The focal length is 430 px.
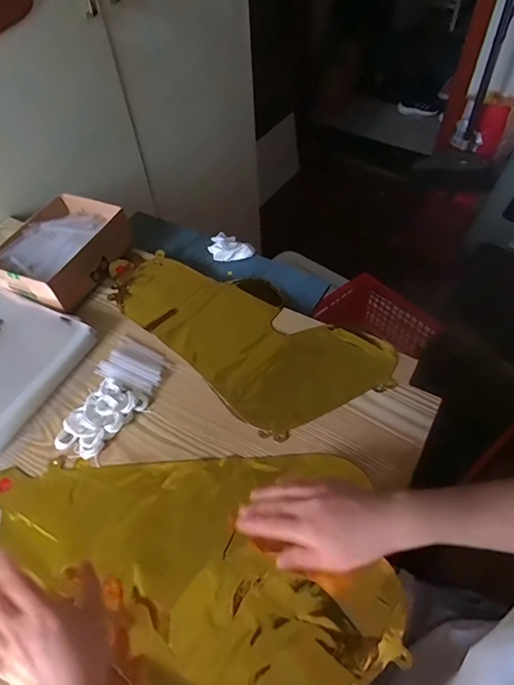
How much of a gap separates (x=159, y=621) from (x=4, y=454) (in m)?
0.270

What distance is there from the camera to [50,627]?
34.0cm

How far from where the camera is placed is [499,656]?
26.5 centimetres

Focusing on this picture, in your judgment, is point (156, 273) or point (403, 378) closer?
point (403, 378)

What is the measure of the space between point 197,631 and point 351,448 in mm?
243

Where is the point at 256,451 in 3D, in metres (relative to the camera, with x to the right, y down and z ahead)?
(0.000, 0.128, 0.509)

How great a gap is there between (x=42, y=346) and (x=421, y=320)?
31.89 inches

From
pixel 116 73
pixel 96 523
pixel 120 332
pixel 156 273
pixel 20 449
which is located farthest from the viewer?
pixel 116 73

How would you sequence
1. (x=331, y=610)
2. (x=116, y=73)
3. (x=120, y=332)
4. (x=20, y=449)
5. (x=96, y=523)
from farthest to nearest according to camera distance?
(x=116, y=73)
(x=120, y=332)
(x=20, y=449)
(x=96, y=523)
(x=331, y=610)

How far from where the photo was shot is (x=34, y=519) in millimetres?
470

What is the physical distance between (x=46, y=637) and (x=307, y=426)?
0.320m

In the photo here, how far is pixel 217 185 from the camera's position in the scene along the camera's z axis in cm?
167.7

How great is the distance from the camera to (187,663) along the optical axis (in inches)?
15.06

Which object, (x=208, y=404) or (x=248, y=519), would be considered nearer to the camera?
(x=248, y=519)

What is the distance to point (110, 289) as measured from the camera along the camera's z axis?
0.681 m

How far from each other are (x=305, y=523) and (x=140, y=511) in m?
0.188

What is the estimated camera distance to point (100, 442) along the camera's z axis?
514 millimetres

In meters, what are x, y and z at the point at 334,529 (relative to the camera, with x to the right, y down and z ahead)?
(0.068, 0.165, 0.380)

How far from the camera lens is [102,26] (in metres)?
0.808

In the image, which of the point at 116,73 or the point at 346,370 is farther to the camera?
the point at 116,73

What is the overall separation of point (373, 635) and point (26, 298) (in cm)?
60.5

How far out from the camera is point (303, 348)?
572 mm

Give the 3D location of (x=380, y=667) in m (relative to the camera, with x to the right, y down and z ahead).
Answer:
(0.110, 0.288, 0.383)
